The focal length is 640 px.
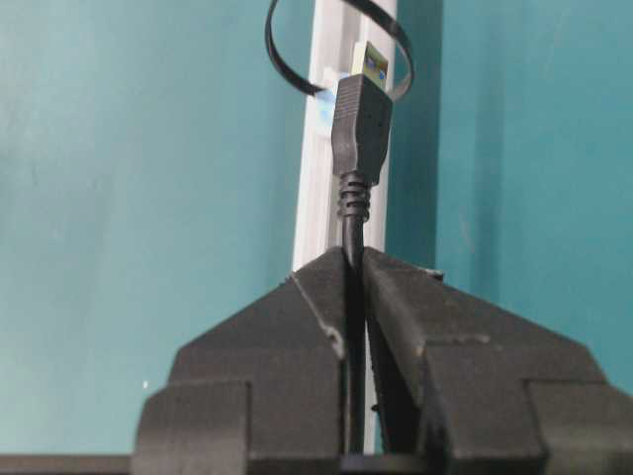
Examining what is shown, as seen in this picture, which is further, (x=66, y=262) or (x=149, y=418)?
(x=66, y=262)

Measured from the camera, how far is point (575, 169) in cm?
24.4

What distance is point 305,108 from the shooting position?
0.251m

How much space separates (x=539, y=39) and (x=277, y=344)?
22.4cm

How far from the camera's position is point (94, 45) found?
0.259 m

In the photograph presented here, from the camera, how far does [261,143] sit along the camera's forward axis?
9.76 inches

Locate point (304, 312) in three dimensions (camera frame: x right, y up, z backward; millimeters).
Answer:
(-1, -10, -96)

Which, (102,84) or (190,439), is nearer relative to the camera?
(190,439)

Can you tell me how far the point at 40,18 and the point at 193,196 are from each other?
0.334 ft

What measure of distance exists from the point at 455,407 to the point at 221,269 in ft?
0.569

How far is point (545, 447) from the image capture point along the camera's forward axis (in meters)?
0.063

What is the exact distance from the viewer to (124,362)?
22.6 centimetres

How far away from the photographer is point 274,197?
242 millimetres

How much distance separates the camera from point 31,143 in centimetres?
24.9

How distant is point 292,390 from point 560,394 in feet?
0.096

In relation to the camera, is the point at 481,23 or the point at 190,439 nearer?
the point at 190,439

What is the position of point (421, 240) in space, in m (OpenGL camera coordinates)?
(0.040, 0.002, -0.238)

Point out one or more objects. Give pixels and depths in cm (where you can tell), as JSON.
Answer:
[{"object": "rectangular plug", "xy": [363, 113], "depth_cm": 16.1}, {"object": "wire", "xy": [353, 233]}]
